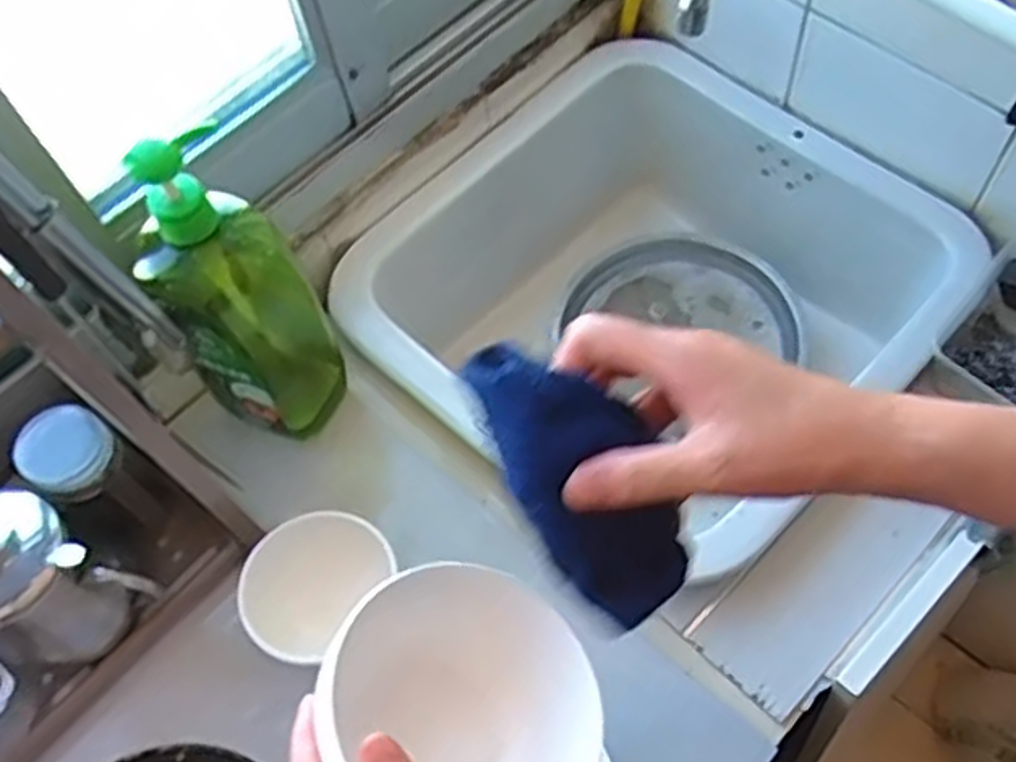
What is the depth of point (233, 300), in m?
0.616
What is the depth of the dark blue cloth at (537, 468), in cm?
37.3
